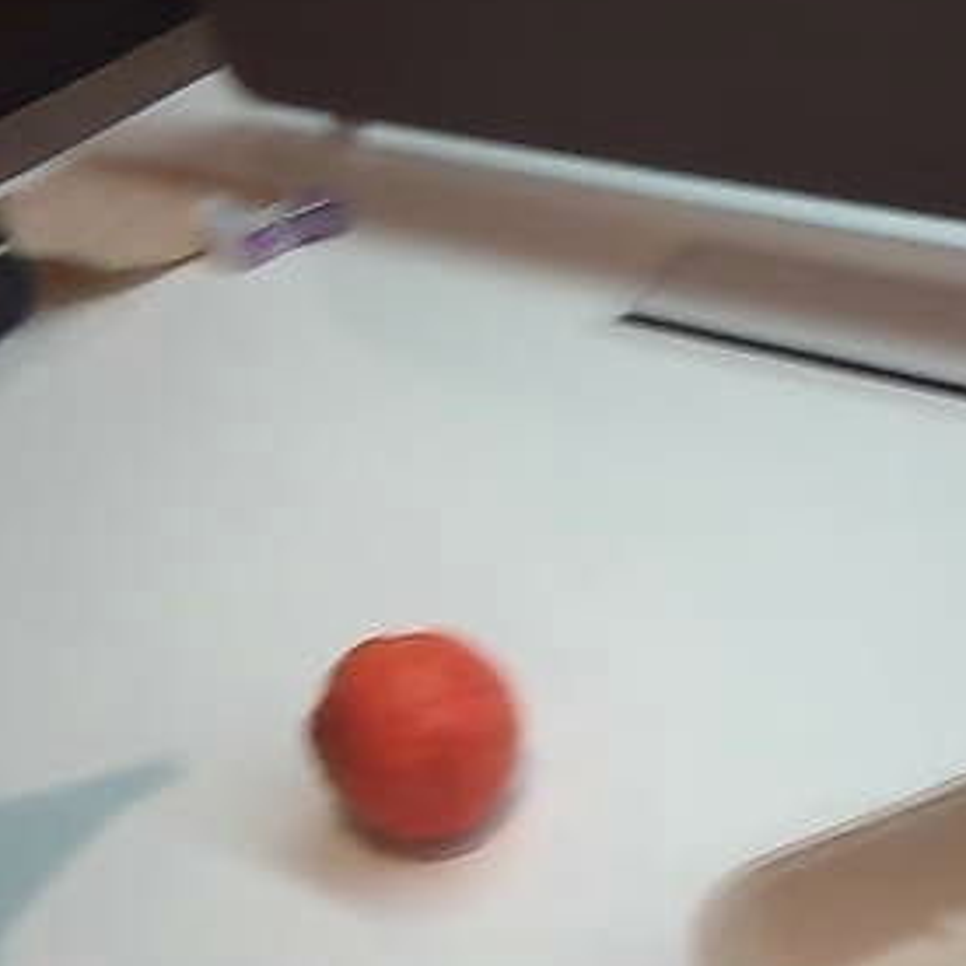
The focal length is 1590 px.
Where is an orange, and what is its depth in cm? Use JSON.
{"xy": [418, 733], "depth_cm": 54.0}
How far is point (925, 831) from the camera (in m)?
0.507
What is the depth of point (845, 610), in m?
0.657
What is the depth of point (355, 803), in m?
0.561
